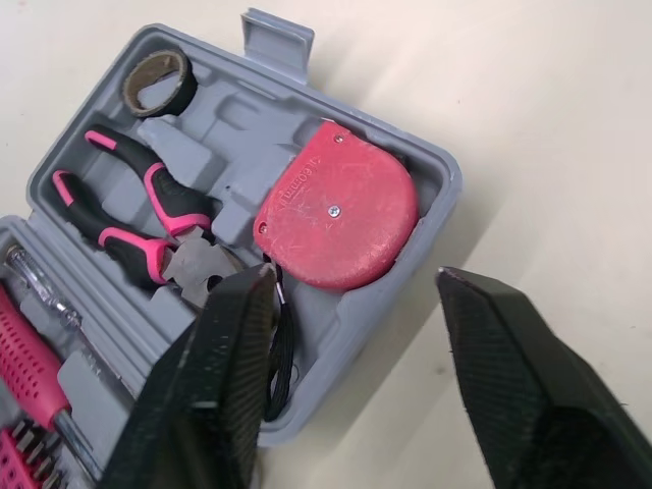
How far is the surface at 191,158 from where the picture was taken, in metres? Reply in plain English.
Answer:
The surface at 191,158 appears at a camera distance of 0.185m.
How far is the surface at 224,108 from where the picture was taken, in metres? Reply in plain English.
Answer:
The surface at 224,108 appears at a camera distance of 0.198m.
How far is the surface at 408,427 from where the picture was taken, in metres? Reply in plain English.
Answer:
The surface at 408,427 appears at a camera distance of 0.138m.
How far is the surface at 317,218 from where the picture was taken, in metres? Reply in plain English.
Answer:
The surface at 317,218 appears at a camera distance of 0.146m.
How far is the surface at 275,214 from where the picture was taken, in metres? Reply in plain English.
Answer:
The surface at 275,214 appears at a camera distance of 0.153m.
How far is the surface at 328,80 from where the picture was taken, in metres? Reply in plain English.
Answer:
The surface at 328,80 appears at a camera distance of 0.191m.
